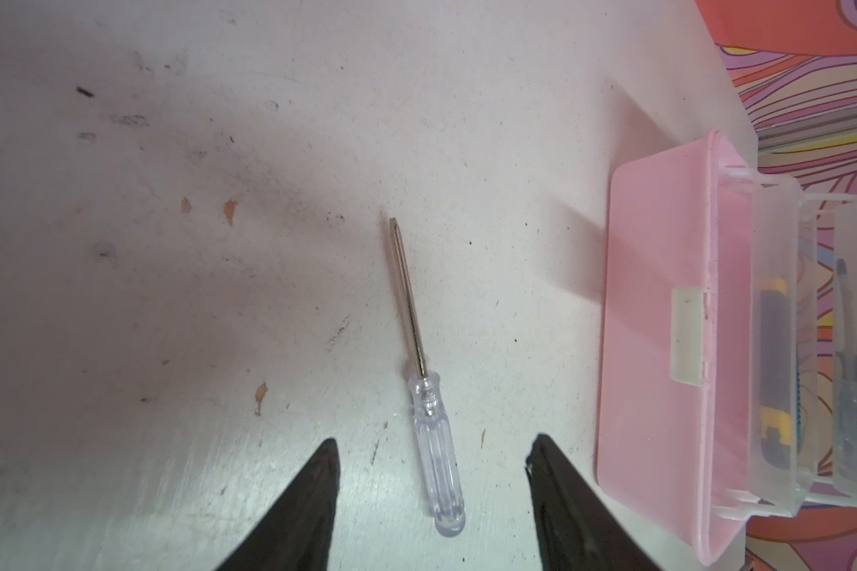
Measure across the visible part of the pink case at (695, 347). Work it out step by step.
Physical size ≈ 12.2 cm
Endpoints: (602, 346), (748, 348)
Size in pixels = √((748 − 602)² + (348 − 346)²) = 146 px
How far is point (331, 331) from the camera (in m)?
0.14
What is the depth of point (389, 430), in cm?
15.3
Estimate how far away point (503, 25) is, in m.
0.20
